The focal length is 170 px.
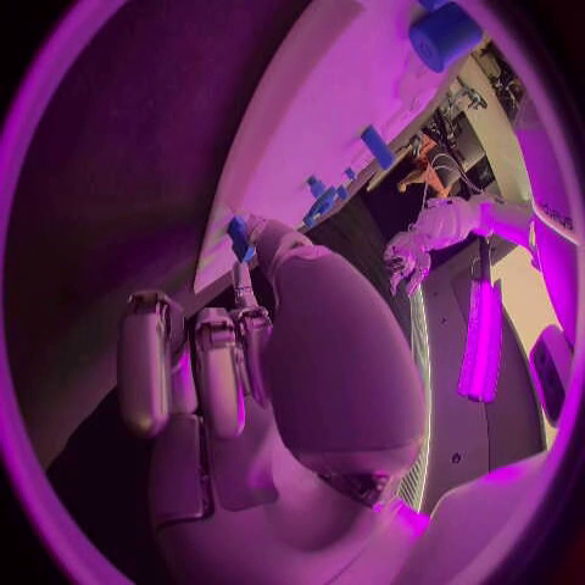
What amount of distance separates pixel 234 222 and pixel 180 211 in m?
0.047

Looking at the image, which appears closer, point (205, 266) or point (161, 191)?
point (161, 191)

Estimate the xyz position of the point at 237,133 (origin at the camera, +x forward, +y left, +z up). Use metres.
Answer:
(0.066, 0.026, 0.064)

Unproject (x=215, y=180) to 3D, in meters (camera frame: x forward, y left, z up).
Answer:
(0.084, 0.043, 0.053)

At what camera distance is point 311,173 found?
0.130 metres

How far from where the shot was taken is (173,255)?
0.103 m

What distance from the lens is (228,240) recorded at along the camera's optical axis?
148mm

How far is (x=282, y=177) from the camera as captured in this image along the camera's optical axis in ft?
0.322

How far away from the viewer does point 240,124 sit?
2.48 inches

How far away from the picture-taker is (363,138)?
12.2 cm

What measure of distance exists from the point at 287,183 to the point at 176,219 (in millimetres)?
79

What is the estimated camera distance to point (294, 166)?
0.097m

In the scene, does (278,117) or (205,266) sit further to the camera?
(205,266)

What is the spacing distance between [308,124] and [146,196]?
0.278 feet

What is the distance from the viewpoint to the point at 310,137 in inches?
3.14

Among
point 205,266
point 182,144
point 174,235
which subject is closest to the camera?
point 182,144

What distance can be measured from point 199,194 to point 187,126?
39 millimetres

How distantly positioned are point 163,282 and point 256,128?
11.7 centimetres

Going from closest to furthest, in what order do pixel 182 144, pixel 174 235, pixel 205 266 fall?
pixel 182 144
pixel 174 235
pixel 205 266

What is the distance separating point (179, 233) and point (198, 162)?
4.4 centimetres

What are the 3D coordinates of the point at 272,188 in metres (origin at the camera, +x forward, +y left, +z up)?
(0.101, 0.010, 0.056)

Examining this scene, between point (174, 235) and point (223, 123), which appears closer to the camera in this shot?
point (223, 123)

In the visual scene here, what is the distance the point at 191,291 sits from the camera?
17.9 centimetres
